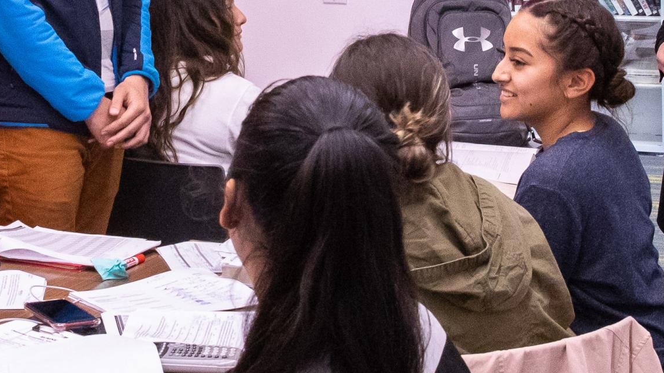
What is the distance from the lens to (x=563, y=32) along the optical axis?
2.02 m

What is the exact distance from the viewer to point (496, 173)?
9.21 feet

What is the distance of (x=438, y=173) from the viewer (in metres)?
1.62

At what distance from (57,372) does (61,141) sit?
114 centimetres

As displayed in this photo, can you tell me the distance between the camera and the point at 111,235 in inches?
96.8

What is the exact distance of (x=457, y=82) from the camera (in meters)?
3.85

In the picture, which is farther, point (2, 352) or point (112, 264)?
point (112, 264)

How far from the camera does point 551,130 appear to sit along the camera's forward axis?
2.06 m

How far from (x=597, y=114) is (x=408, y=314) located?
3.97 feet

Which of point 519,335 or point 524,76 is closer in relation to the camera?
point 519,335

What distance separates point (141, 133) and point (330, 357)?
5.75 ft

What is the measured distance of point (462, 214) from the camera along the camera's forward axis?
1584mm

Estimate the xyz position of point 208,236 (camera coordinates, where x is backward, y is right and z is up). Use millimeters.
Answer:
(-2585, -316, -129)

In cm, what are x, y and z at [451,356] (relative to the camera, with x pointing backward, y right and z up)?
(-108, 13, -18)

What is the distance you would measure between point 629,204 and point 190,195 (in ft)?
3.47

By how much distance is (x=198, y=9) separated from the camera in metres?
2.86

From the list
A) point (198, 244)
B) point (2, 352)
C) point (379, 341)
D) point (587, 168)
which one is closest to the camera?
point (379, 341)

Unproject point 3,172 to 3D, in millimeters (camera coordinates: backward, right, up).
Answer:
(-2505, -814, 34)

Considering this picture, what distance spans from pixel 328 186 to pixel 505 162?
6.86 feet

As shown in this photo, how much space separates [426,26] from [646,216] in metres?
2.04

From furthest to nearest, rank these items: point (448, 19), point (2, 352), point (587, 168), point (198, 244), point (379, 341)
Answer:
point (448, 19) → point (198, 244) → point (587, 168) → point (2, 352) → point (379, 341)

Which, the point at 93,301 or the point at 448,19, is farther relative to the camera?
the point at 448,19

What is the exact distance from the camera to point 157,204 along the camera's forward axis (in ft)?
8.61
